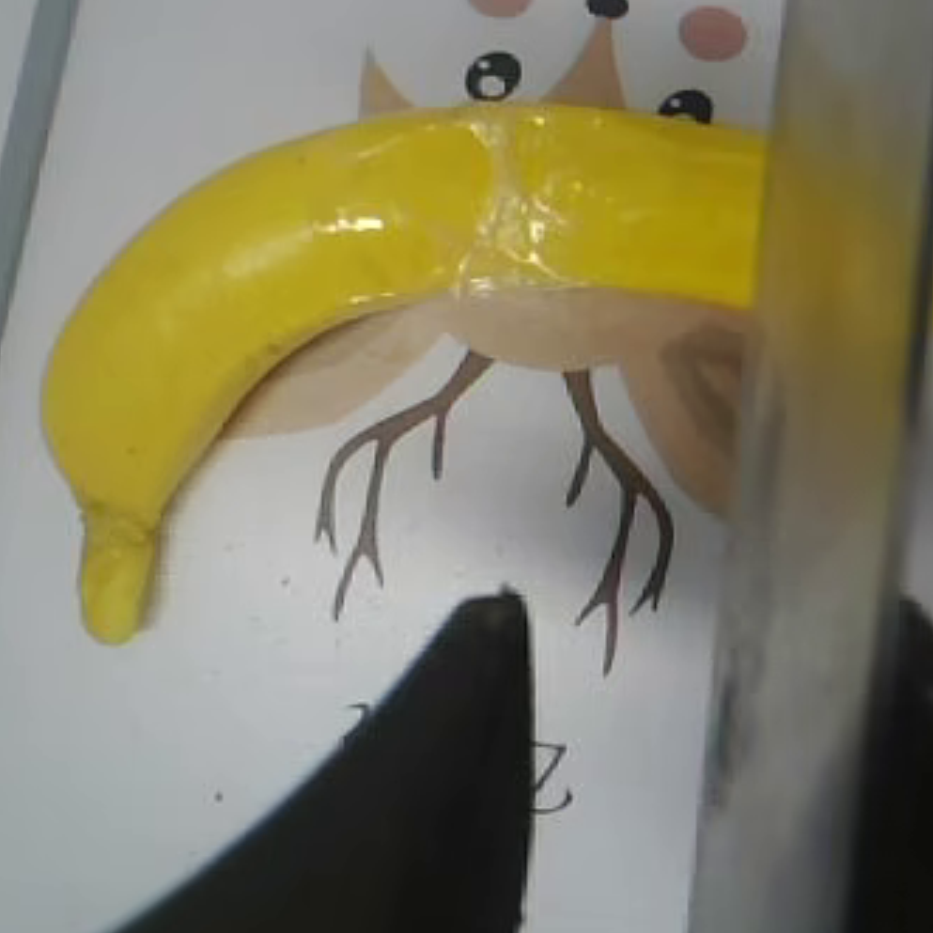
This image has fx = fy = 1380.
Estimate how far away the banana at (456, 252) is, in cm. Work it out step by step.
True size ≈ 12.8 cm
Edge pixels: (61, 465), (697, 124)
Size in pixels = √((697 - 61)² + (465 - 124)²) = 722 px
Distance from the camera = focal length × true size / size in pixels = 1380 × 12.8 / 722 = 24.5 cm
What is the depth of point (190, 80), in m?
0.274
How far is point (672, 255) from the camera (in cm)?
24.3
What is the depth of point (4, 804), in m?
0.268
